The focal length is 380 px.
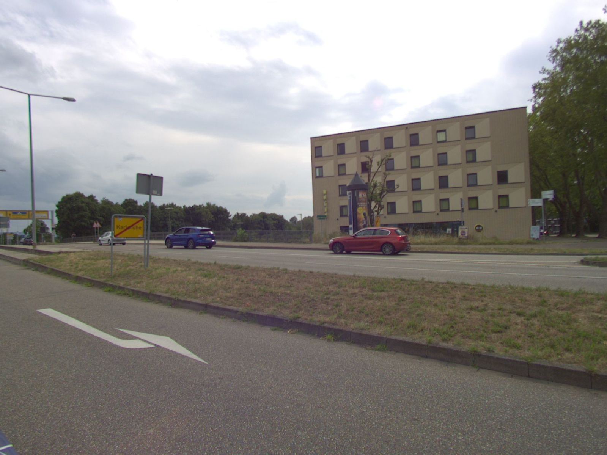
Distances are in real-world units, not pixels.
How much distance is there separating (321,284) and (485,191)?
43.9 m

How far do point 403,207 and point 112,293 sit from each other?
4396 cm

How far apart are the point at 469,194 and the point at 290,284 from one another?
4374 cm

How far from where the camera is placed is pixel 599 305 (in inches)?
220

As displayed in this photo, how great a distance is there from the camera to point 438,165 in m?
47.9

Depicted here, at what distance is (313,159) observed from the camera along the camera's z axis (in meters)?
53.1

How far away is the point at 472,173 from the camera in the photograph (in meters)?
46.7

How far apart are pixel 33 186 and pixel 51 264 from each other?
12.6m

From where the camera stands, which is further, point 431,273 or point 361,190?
point 361,190

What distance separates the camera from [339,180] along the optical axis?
2040 inches

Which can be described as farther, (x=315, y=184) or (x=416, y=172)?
(x=315, y=184)

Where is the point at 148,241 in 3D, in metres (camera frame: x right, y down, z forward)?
(-4.74, 0.43, 11.28)

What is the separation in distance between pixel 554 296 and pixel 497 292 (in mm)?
761

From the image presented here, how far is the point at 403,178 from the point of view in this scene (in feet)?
161

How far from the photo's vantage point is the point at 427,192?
48191 mm

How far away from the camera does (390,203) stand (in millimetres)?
49749

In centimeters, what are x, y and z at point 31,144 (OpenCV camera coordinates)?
(-1793, -530, 2360)

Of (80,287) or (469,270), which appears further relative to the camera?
(469,270)

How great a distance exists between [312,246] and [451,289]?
70.8 ft

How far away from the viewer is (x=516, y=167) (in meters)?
45.2

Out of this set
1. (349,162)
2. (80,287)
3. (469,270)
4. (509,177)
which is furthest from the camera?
(349,162)

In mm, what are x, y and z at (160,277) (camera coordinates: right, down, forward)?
(-3814, 1307, 9838)

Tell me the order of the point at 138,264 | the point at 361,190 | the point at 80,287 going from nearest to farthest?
1. the point at 80,287
2. the point at 138,264
3. the point at 361,190
